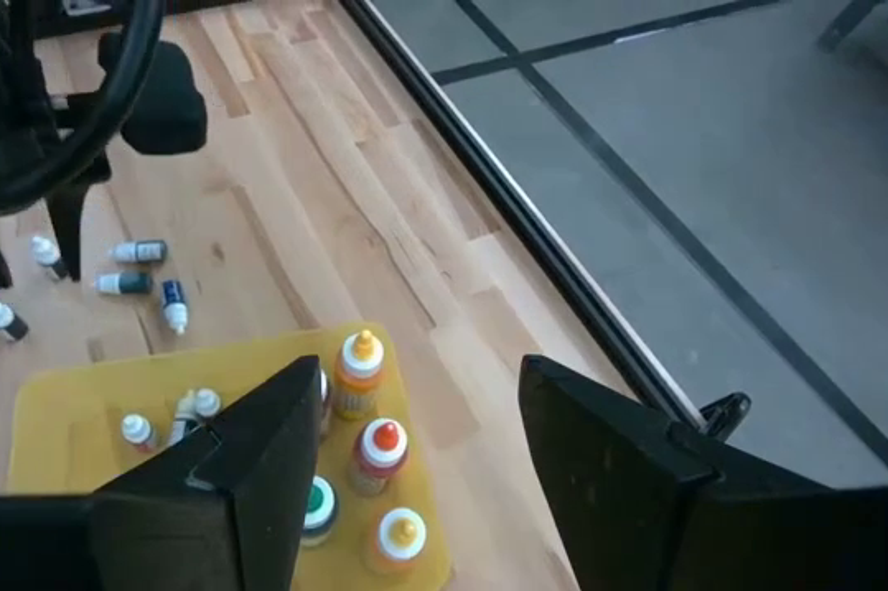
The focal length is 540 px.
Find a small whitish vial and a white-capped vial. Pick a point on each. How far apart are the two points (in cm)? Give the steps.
Small whitish vial: pixel (177, 313), depth ~ 44.4 cm
White-capped vial: pixel (137, 252), depth ~ 47.0 cm
Difference in the image plane ~ 6.9 cm
Depth difference = 47.0 - 44.4 = 2.6 cm
Distance = sqrt(difference in the image plane**2 + depth difference**2) = sqrt(6.9**2 + 2.6**2) = 7.4 cm
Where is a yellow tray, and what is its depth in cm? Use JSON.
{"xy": [71, 451], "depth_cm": 39.5}
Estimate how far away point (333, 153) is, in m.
0.576
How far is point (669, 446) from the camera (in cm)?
7.0
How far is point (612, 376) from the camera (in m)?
0.476
